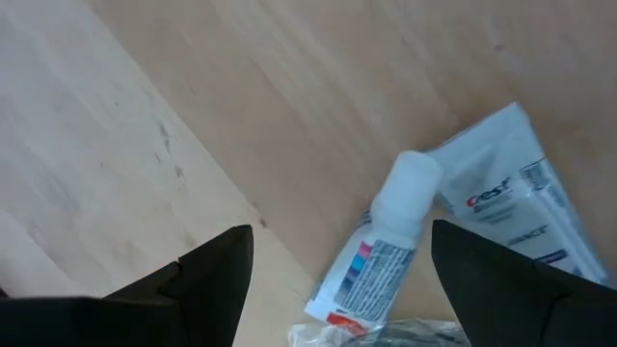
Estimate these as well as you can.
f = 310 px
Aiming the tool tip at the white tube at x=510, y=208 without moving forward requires 51 millimeters right and 14 millimeters up.
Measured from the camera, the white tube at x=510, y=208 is 95 millimeters away.
